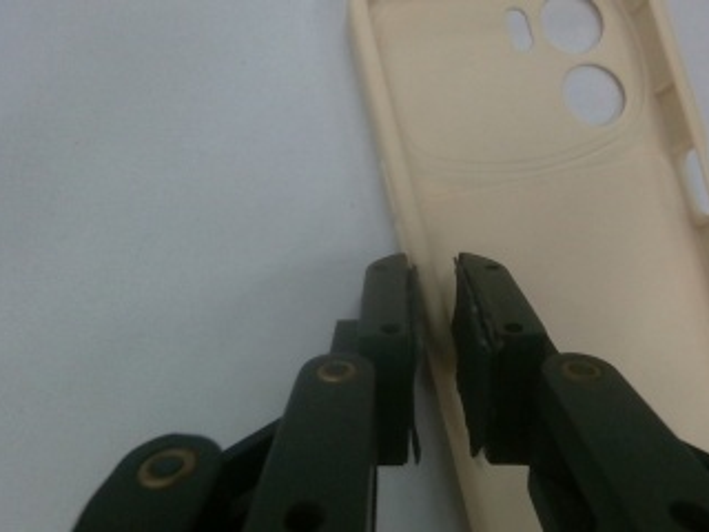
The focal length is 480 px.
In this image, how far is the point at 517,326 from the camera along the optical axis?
7.1cm

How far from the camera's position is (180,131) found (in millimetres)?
110

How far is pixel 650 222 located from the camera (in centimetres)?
12.0

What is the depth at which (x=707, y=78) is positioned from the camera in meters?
0.13

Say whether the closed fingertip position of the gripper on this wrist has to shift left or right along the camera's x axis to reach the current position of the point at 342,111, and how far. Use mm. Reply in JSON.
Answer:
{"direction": "left", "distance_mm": 20}

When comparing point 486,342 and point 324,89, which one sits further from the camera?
point 324,89

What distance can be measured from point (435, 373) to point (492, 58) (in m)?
0.08

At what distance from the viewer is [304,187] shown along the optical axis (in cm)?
11.2

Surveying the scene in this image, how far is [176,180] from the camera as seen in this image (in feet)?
0.36

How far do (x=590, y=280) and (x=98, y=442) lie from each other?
0.11m

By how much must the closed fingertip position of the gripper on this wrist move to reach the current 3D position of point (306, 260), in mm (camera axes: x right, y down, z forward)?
(-28, -9, -3)

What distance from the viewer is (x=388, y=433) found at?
71 mm

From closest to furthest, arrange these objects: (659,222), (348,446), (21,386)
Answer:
(348,446)
(21,386)
(659,222)

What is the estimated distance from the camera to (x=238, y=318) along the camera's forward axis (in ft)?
0.35

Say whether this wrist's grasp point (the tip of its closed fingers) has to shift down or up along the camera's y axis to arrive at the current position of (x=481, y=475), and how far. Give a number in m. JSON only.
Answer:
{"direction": "down", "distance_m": 0.037}

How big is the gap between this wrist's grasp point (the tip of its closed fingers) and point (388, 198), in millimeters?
25

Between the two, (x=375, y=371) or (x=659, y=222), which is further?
(x=659, y=222)

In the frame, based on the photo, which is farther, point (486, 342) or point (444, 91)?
point (444, 91)

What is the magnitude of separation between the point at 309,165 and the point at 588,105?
0.08 metres

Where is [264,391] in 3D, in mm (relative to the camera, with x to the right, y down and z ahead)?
(-19, 27, 105)

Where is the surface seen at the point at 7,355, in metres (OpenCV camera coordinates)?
(-0.069, 0.018, 0.101)

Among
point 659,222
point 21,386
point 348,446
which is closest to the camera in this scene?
point 348,446

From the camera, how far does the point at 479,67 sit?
0.12m

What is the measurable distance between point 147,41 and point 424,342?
3.61 inches

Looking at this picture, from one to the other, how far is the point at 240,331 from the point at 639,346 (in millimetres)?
88

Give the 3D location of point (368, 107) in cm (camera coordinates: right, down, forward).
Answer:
(0.4, -3.8, 11.5)

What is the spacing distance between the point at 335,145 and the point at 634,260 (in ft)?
0.27
